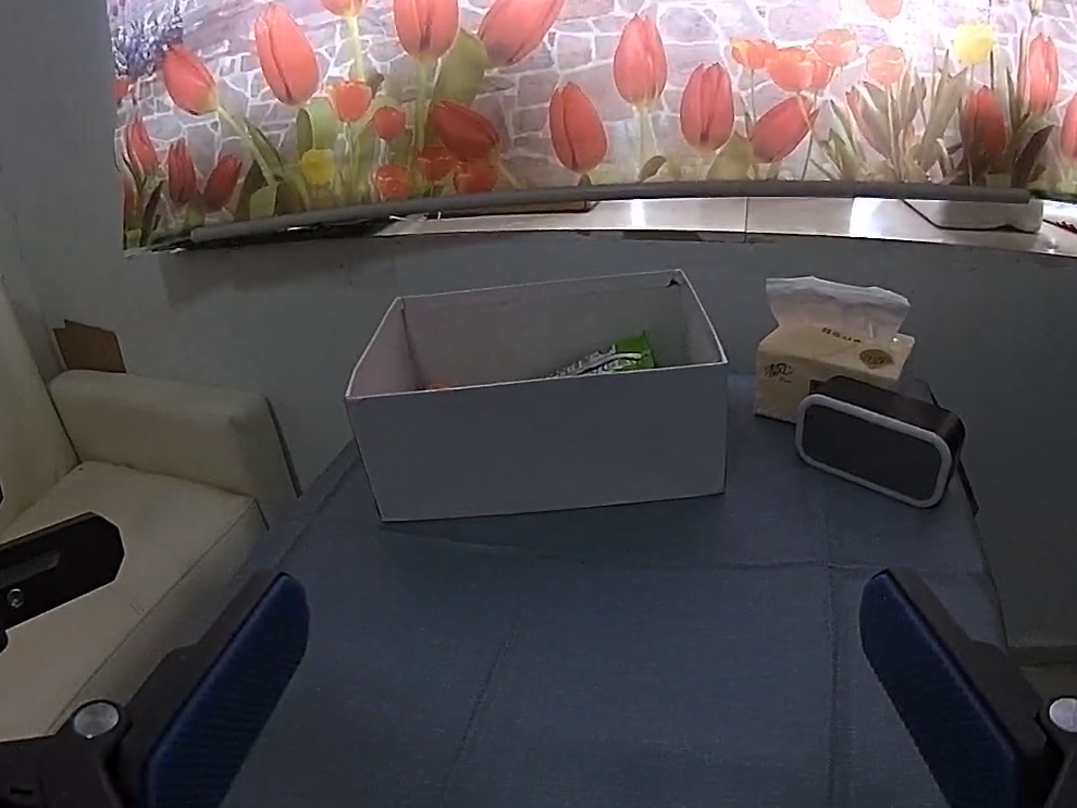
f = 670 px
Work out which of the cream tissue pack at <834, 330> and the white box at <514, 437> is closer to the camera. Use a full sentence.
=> Looking at the cream tissue pack at <834, 330> and the white box at <514, 437>, what sits nearer the lens is the white box.
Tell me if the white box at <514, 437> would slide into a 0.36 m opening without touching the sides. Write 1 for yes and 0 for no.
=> 1
